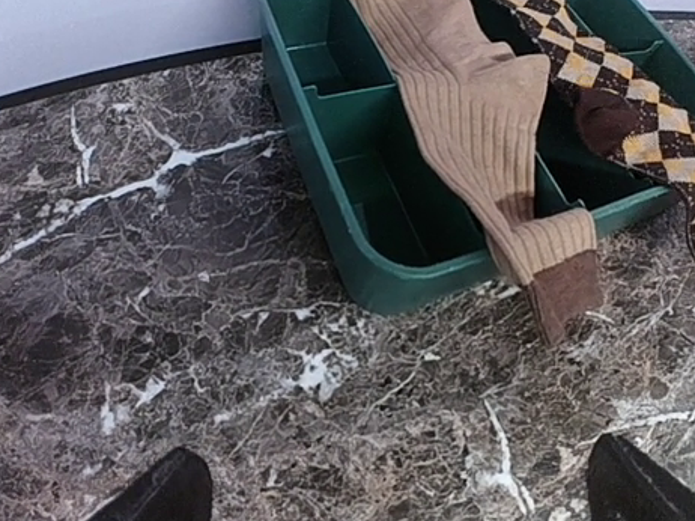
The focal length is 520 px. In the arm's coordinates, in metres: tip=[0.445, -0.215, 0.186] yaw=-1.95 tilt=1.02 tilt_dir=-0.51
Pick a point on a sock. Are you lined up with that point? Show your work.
Sock: pixel (473, 98)
Spot straight below the gripper: (328, 492)
Gap right in the image ≈ 0.063 m
Gap up in the image ≈ 0.196 m
Image right, in the arm's axes = (cos(yaw), sin(yaw)) = (cos(-1.95), sin(-1.95)) = (-0.370, -0.929)
Image up, in the arm's axes = (-sin(yaw), cos(yaw)) = (0.929, -0.370)
Move = gap right × image right + gap up × image up = 0.063 × (-0.370, -0.929) + 0.196 × (0.929, -0.370) = (0.159, -0.131) m
Goal = tip + move = (0.445, -0.215) + (0.159, -0.131) = (0.604, -0.346) m
Length of the move = √(0.159² + (-0.131)²) = 0.206 m
Lined up (within 0.02 m)? 0.206 ≥ 0.02, so no
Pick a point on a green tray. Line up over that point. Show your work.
Green tray: pixel (406, 241)
Spot straight below the gripper: (328, 492)
Gap right in the image ≈ 0.043 m
Gap up in the image ≈ 0.147 m
Image right, in the arm's axes = (cos(yaw), sin(yaw)) = (cos(-1.95), sin(-1.95)) = (-0.370, -0.929)
Image up, in the arm's axes = (-sin(yaw), cos(yaw)) = (0.929, -0.370)
Move = gap right × image right + gap up × image up = 0.043 × (-0.370, -0.929) + 0.147 × (0.929, -0.370) = (0.121, -0.094) m
Goal = tip + move = (0.445, -0.215) + (0.121, -0.094) = (0.566, -0.309) m
Length of the move = √(0.121² + (-0.094)²) = 0.153 m
Lined up already (within 0.02 m)? 0.153 ≥ 0.02, so no
